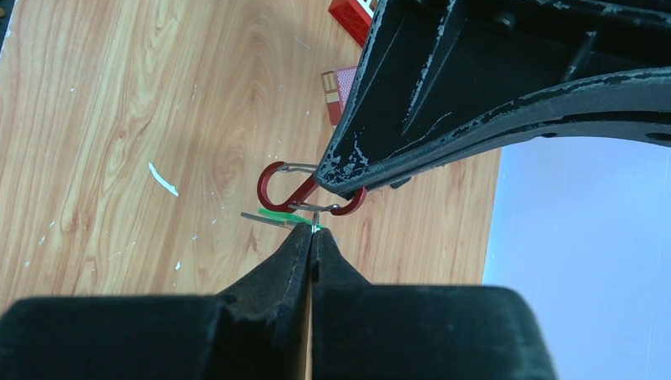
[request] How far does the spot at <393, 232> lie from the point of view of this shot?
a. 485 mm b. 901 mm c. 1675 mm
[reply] a
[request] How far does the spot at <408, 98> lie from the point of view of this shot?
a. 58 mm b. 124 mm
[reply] b
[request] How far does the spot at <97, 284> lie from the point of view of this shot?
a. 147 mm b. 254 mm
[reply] b
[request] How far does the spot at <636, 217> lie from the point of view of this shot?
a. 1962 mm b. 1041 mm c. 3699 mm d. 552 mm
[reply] d
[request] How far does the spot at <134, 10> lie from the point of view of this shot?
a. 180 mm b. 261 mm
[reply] b
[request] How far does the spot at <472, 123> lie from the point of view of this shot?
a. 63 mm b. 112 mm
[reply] b
